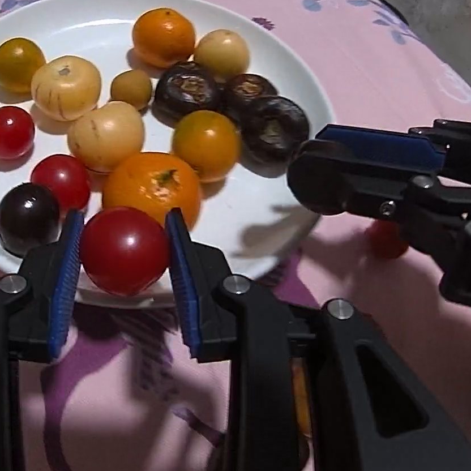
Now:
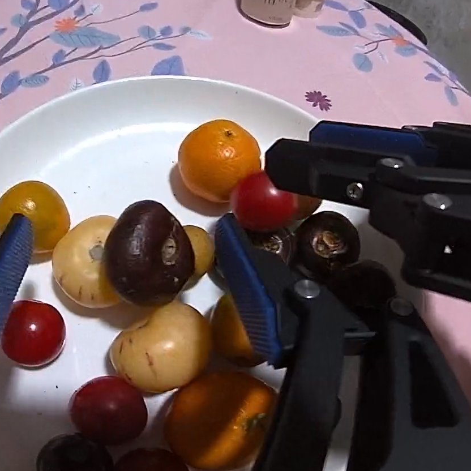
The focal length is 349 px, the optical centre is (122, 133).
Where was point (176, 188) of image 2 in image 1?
[131, 60]
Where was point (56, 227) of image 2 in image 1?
[35, 63]
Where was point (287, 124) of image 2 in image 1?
[226, 23]
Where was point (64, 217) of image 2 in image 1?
[42, 59]
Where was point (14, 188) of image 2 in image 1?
[6, 42]
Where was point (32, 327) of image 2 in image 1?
[9, 122]
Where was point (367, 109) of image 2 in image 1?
[308, 34]
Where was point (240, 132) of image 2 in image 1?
[177, 14]
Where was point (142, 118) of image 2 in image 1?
[108, 16]
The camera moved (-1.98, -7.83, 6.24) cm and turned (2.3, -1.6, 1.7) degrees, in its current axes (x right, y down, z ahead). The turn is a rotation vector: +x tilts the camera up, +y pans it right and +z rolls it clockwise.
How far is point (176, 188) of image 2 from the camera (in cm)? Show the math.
In image 1: (131, 60)
Lens distortion: small
Corrected for the turn = (131, 60) rotated by (-2.3, 1.6, -1.7) degrees = (139, 74)
Parallax in y = 74 - 188 = -114 px
Pixels from centre = 74 - 133 = -59 px
Depth = (focal length * move down - pixels from centre * move ahead) / parallax = (349 * (-7.83) - (-59) * 6.24) / (-114) = (-2732.67 - (-368.16)) / (-114) = -2364.51 / (-114) = 20.7 cm
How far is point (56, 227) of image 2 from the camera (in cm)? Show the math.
In image 1: (35, 63)
Lens distortion: small
Corrected for the turn = (35, 63) rotated by (-2.3, 1.6, -1.7) degrees = (44, 80)
Parallax in y = 80 - 227 = -147 px
Pixels from centre = 80 - 133 = -53 px
Depth = (focal length * move down - pixels from centre * move ahead) / parallax = (349 * (-7.83) - (-53) * 6.24) / (-147) = (-2732.67 - (-330.72)) / (-147) = -2401.95 / (-147) = 16.3 cm
